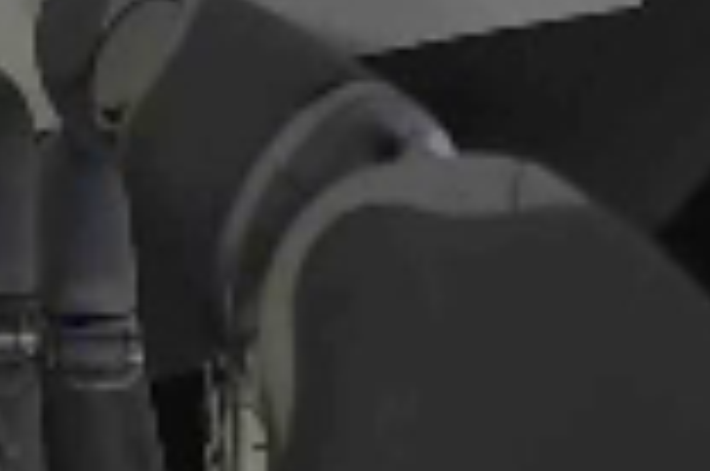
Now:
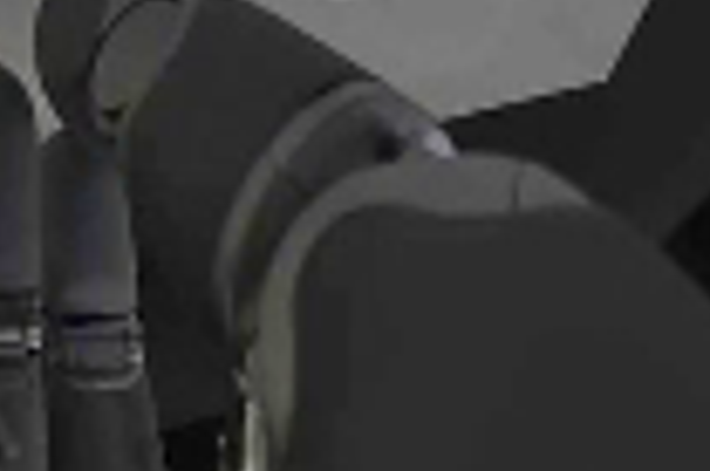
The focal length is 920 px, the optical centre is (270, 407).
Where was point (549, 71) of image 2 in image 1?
out of view
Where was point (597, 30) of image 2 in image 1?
out of view
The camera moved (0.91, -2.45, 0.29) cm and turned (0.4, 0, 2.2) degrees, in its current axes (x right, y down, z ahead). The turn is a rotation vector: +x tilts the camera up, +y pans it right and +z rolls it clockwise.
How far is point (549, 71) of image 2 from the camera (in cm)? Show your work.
Match in image 1: out of view, so can't triangulate
Estimated depth ≈ 25.5 cm
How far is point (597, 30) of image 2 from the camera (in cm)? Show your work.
Match in image 1: out of view, so can't triangulate
Estimated depth ≈ 23.8 cm
